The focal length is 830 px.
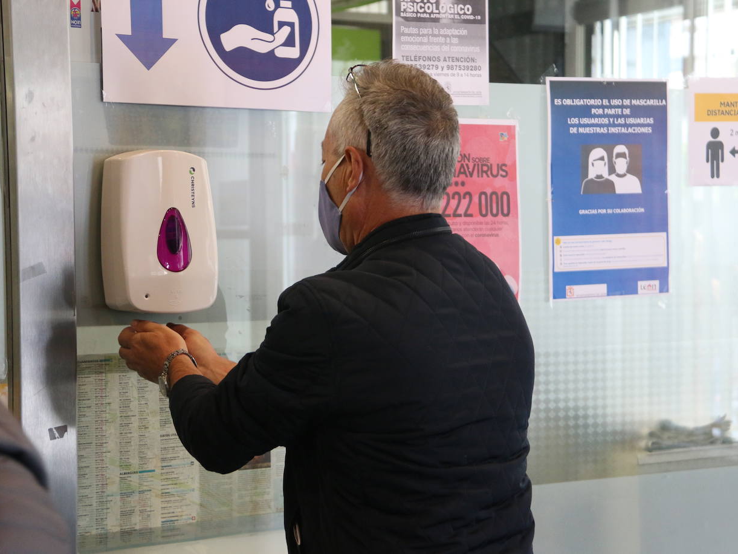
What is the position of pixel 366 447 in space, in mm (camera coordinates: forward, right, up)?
(1225, -4, -250)

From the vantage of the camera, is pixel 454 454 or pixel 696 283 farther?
pixel 696 283

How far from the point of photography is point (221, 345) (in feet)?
5.92

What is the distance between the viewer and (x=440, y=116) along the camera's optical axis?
4.35 ft

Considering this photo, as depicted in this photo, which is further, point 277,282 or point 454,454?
point 277,282

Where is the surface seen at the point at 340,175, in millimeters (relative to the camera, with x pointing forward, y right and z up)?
(1380, -47, 168)

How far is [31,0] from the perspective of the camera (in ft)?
5.29

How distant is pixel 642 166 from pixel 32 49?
1448 mm

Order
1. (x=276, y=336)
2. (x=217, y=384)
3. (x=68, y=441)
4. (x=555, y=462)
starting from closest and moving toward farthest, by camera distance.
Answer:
(x=276, y=336), (x=217, y=384), (x=68, y=441), (x=555, y=462)

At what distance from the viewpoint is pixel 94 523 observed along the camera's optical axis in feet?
5.65

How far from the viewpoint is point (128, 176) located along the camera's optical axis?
1.62m

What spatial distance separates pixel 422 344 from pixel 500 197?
882 millimetres

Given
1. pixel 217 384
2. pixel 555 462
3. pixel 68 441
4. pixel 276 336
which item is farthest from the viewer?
pixel 555 462

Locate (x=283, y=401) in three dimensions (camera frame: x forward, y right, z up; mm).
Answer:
(1185, -121, -177)

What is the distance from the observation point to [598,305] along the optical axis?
2113mm

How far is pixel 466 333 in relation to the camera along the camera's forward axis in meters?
1.25

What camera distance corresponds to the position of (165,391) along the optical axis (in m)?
1.44

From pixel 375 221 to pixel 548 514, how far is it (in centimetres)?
110

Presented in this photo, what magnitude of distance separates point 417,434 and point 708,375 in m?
1.31

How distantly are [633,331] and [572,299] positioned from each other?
201 millimetres

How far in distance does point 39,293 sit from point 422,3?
41.3 inches

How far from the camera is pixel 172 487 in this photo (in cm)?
178

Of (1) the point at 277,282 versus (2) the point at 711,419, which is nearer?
(1) the point at 277,282
